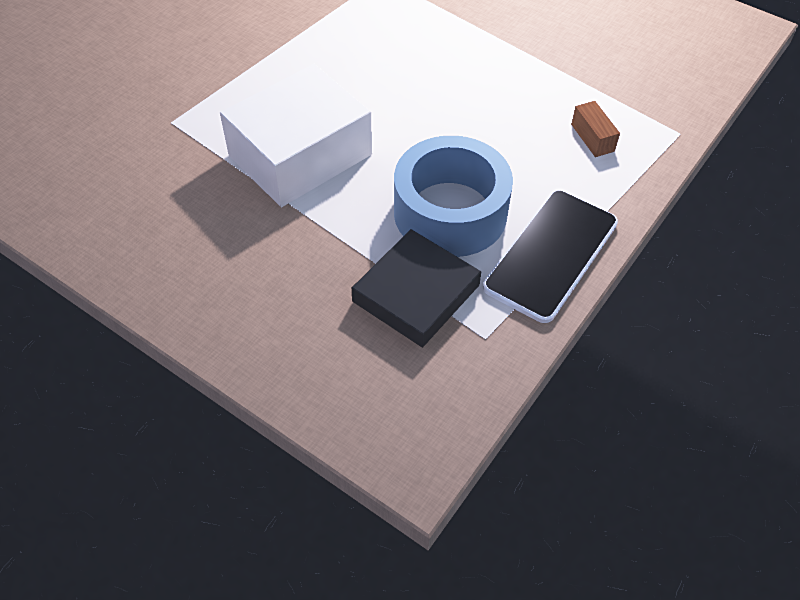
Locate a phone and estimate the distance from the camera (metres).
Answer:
(550,256), 0.787 metres

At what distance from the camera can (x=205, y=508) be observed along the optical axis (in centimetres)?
159.9

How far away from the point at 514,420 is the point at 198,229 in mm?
341

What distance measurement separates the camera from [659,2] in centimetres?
101.9

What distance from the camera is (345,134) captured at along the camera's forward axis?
82.0 centimetres

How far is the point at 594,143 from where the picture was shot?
0.863 meters

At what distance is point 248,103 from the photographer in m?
0.828

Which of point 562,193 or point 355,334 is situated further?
point 562,193

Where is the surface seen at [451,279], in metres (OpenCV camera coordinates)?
(0.044, -0.018, 0.753)

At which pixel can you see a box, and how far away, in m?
(416,287), 0.748 m

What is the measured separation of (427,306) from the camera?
2.417 feet

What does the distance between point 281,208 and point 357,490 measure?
0.961ft

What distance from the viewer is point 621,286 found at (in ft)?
6.238

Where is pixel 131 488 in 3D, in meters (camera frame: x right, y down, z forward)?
(-0.497, 0.349, 1.620)

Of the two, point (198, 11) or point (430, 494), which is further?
point (198, 11)

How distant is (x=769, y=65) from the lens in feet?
3.150

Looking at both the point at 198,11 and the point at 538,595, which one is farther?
the point at 538,595

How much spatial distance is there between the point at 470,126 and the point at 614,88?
168 millimetres

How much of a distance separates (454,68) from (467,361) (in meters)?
0.370
